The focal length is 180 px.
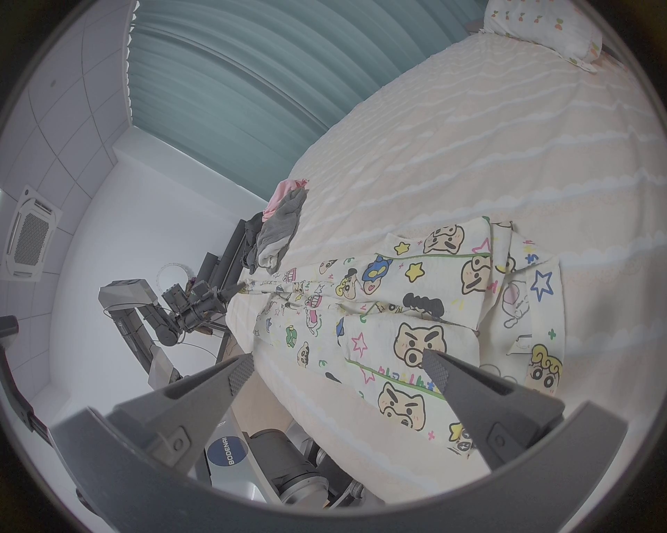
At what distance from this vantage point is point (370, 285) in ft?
0.753

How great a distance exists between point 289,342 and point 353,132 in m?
0.840

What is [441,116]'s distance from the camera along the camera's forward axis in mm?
274

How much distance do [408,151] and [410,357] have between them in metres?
0.372

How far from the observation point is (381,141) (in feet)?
1.373

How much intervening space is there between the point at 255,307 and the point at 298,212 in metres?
0.400

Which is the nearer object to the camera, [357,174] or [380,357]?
[380,357]

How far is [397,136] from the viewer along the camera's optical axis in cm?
37.2

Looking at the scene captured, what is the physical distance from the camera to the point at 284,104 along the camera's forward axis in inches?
46.17

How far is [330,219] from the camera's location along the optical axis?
1.471ft

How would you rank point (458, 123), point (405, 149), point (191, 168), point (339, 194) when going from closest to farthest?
point (458, 123) → point (405, 149) → point (339, 194) → point (191, 168)

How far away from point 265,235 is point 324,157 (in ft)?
1.750

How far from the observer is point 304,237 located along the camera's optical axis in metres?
0.539

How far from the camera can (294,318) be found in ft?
1.122

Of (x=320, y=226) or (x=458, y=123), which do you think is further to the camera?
(x=320, y=226)

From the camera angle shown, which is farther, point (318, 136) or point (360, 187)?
point (318, 136)

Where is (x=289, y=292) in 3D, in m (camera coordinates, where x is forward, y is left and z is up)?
(0.407, 0.102, -0.059)

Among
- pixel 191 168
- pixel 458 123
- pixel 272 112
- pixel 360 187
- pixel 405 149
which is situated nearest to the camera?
pixel 458 123

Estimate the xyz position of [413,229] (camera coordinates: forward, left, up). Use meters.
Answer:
(0.240, -0.114, 0.053)

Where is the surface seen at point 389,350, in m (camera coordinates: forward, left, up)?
(0.157, -0.053, -0.079)

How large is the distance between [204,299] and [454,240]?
527 millimetres

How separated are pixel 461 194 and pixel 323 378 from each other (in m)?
0.332

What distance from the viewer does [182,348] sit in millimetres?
1984
